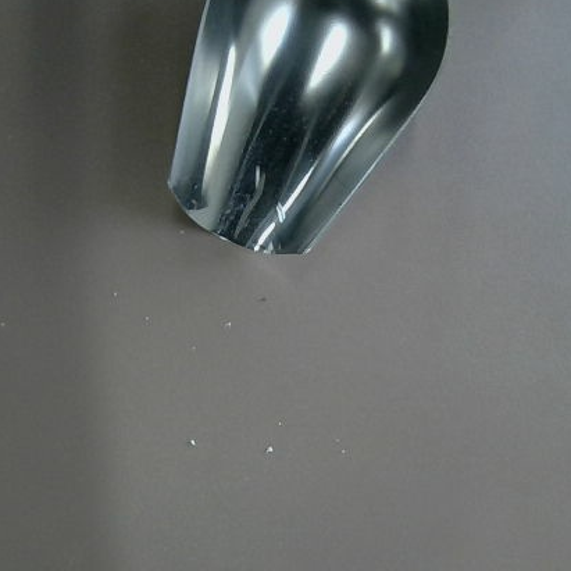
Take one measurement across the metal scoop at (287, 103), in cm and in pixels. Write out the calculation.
Actual span ≈ 9.2 cm
Endpoints: (188, 84), (402, 127)
Apparent span = √((402 - 188)² + (127 - 84)²) = 218 px
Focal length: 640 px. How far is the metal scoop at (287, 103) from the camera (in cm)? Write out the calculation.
Depth = focal length · actual span / apparent span = 640 · 9.2 / 218 = 27.0 cm
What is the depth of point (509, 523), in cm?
34.8
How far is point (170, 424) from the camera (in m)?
0.319
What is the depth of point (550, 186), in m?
0.316
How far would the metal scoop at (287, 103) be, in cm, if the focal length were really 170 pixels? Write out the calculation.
Depth = focal length · actual span / apparent span = 170 · 9.2 / 218 = 7.2 cm
